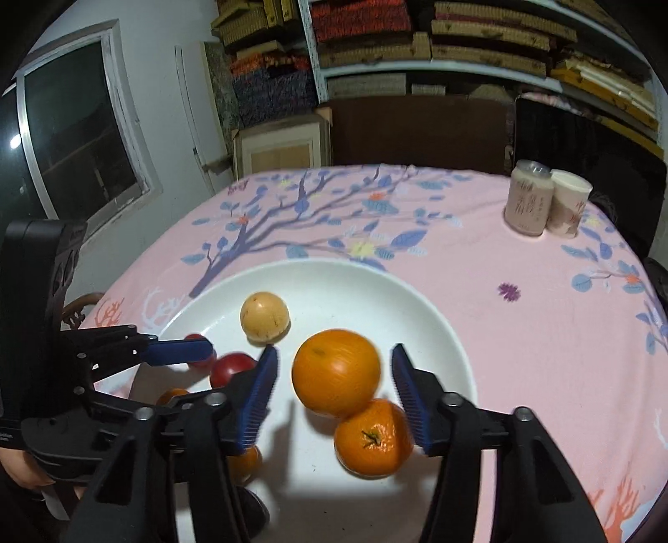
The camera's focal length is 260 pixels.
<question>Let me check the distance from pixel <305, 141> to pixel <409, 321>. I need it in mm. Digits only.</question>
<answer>1238</answer>
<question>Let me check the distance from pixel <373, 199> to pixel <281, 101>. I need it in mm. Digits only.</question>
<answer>1263</answer>
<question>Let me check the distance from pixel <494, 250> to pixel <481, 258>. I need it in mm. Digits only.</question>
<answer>28</answer>
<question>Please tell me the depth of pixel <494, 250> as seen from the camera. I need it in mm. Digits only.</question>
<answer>264</answer>
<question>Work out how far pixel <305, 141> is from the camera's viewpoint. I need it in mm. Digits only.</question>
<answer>1147</answer>
